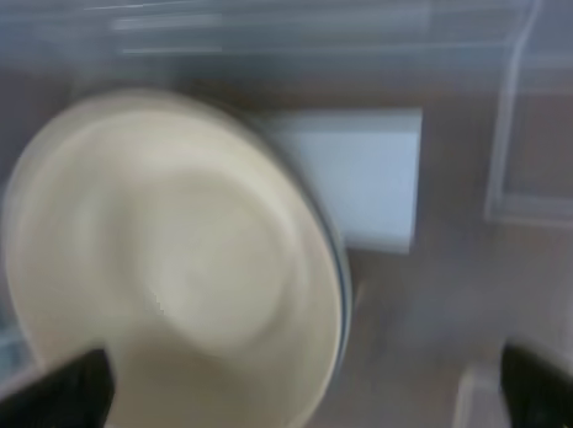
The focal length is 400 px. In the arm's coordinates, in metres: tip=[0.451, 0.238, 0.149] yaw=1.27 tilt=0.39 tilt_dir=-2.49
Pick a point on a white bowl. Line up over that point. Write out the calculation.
White bowl: at (170, 260)
Where the gripper would land: (382, 228)
Error right in the picture ≈ -0.136 m
Error up in the picture ≈ -0.028 m
Picture right, in the arm's axes = (cos(yaw), sin(yaw)) = (cos(1.27), sin(1.27)) = (0.296, 0.955)
Picture up, in the arm's axes = (-sin(yaw), cos(yaw)) = (-0.955, 0.296)
Move = error right * picture right + error up * picture up = -0.136 * (0.296, 0.955) + (-0.028) * (-0.955, 0.296) = (-0.014, -0.138) m
New position = tip + move = (0.451, 0.238) + (-0.014, -0.138) = (0.437, 0.100) m
Length of the move = sqrt((-0.014)^2 + (-0.138)^2) = 0.139 m
Lined up before moving (within 0.02 m)? 0.139 >= 0.02, so no
